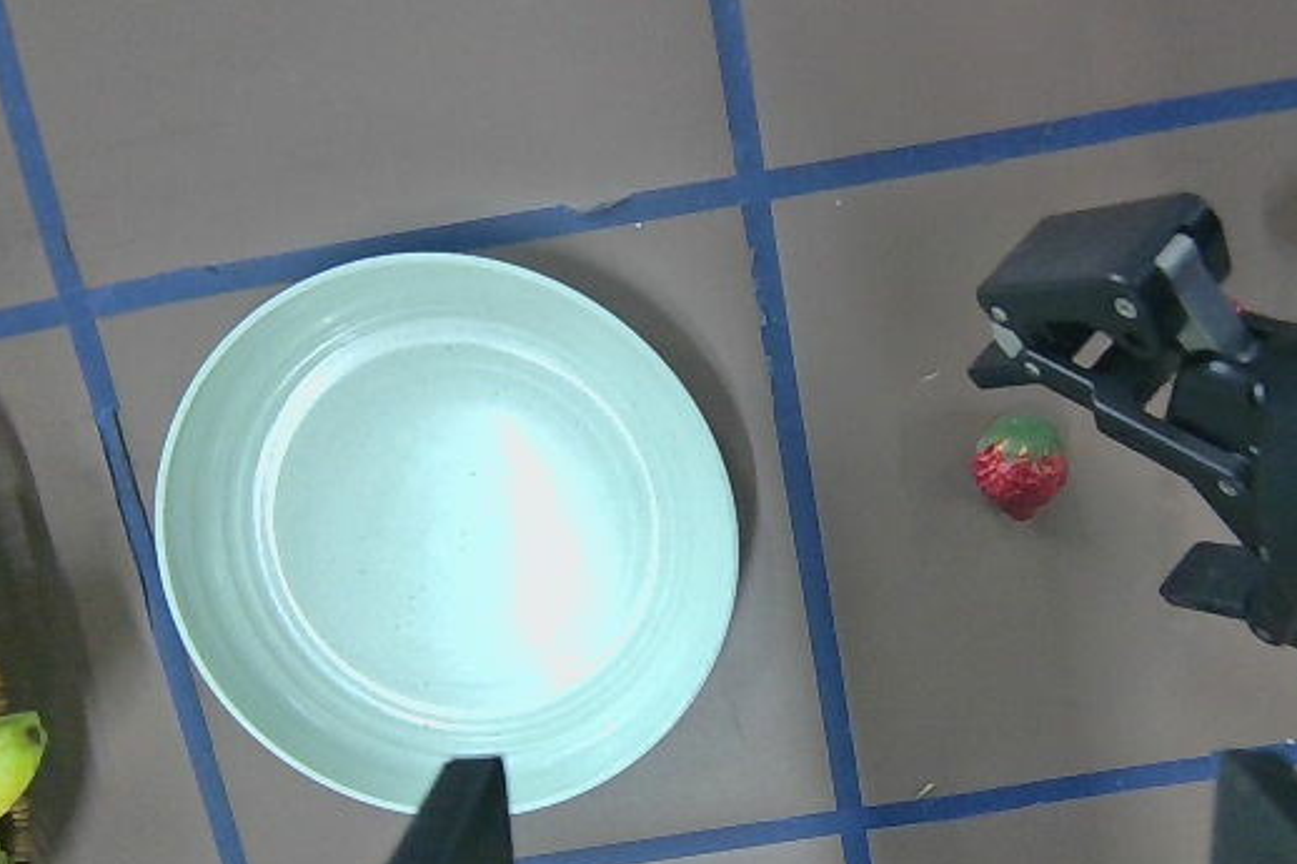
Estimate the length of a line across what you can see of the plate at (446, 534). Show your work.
Real span ≈ 19.8 cm
Edge pixels: (156, 532), (734, 532)
Span in the image = 734 - 156 = 578 px
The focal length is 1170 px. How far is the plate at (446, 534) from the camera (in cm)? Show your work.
Depth = focal length * real span / span in the image = 1170 * 19.8 / 578 = 40.1 cm
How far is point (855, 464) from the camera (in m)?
0.417
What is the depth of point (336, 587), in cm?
42.1
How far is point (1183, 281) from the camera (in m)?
0.240
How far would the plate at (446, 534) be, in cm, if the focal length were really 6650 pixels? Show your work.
Depth = focal length * real span / span in the image = 6650 * 19.8 / 578 = 227.8 cm
